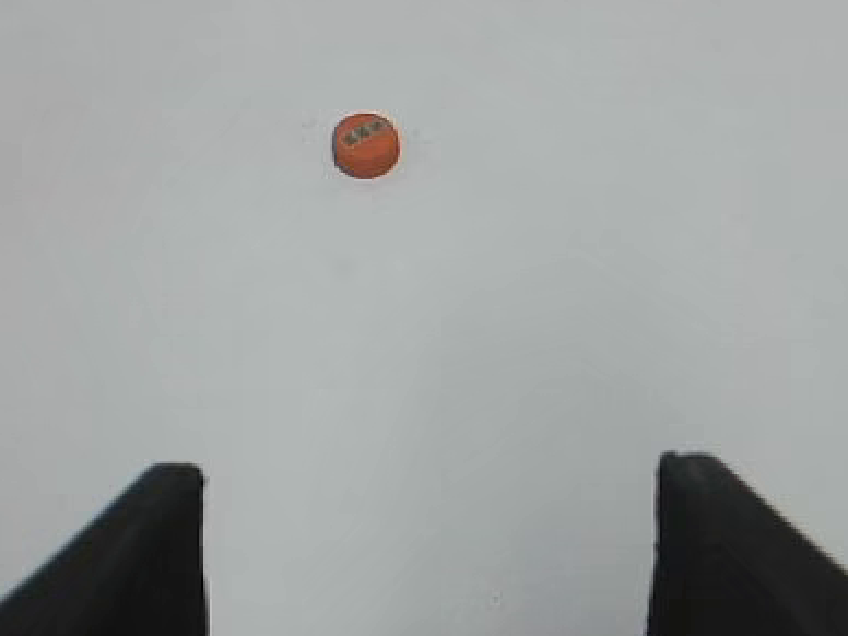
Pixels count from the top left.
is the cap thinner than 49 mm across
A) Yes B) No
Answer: A) Yes
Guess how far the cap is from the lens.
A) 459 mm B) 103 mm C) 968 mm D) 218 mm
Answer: A) 459 mm
